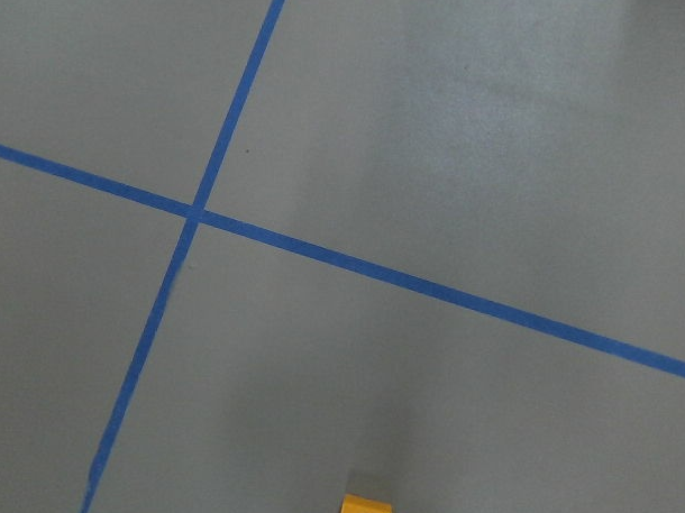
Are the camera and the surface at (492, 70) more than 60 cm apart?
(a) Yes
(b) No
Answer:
(b) No
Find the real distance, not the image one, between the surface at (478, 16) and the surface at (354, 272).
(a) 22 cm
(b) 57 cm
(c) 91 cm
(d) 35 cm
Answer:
(a) 22 cm
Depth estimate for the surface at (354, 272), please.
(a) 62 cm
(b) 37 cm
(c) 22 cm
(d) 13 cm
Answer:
(b) 37 cm
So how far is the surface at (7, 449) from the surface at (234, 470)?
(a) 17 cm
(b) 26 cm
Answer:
(a) 17 cm
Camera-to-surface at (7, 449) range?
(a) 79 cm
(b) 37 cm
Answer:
(b) 37 cm
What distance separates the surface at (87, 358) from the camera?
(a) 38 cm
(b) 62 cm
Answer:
(a) 38 cm
